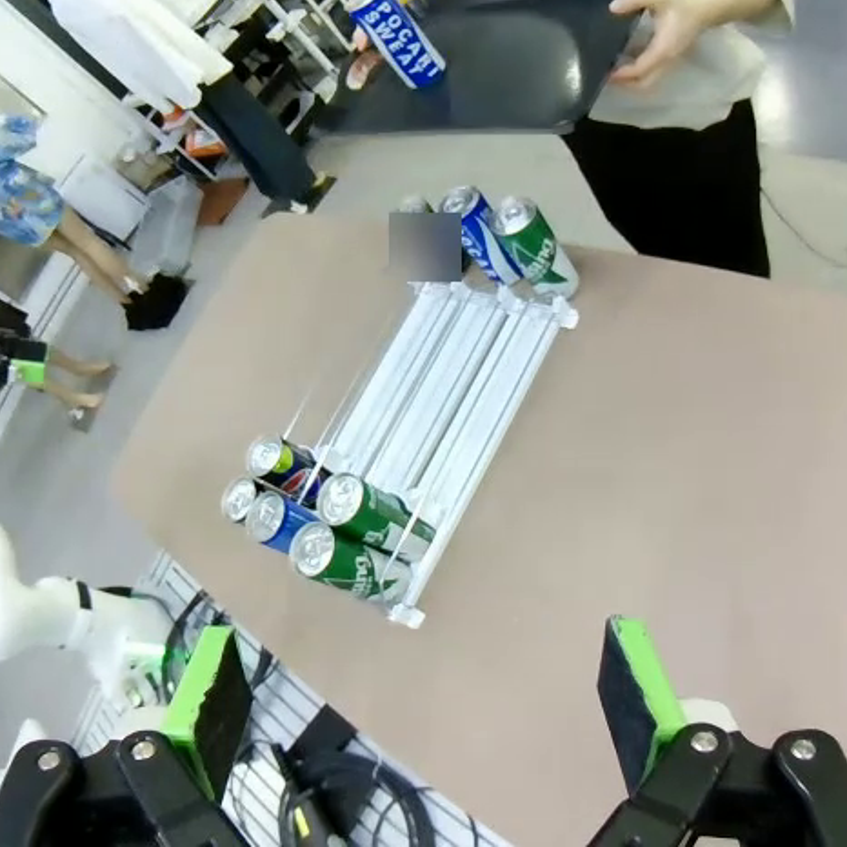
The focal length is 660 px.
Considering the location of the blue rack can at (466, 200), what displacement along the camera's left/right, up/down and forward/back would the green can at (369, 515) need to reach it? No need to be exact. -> 9 cm to the right / 33 cm up / 11 cm forward
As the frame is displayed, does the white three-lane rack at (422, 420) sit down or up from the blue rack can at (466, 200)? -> Down
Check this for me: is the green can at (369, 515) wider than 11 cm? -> Nope
